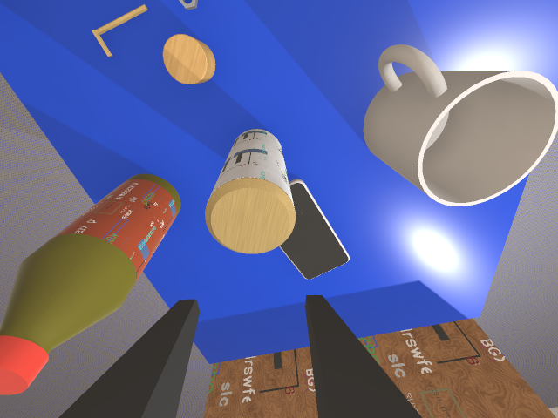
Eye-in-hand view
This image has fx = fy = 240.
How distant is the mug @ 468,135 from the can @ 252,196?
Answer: ~21.4cm
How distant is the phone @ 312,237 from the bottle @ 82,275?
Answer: ~22.6cm
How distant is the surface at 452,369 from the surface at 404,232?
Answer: ~28.2cm
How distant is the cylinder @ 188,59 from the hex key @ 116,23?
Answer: ~7.4cm
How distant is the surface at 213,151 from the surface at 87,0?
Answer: ~14.5cm
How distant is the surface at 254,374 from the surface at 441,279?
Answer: ~38.1cm
